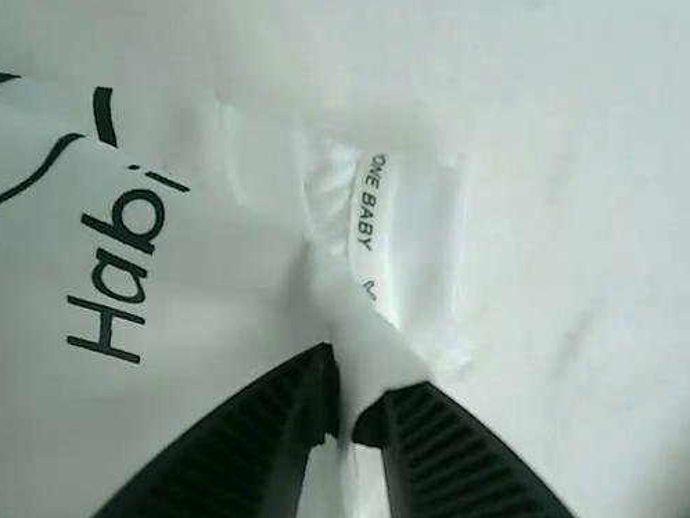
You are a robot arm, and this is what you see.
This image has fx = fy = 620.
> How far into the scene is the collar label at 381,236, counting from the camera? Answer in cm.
The collar label at 381,236 sits about 16.9 cm away.
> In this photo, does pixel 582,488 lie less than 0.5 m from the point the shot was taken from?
Yep.
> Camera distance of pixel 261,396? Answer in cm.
Maybe 10.5 cm.
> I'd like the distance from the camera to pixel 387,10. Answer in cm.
The depth is 16.2 cm.
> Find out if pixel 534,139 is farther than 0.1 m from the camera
Yep.
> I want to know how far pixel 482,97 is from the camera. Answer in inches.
That's 6.5 in.
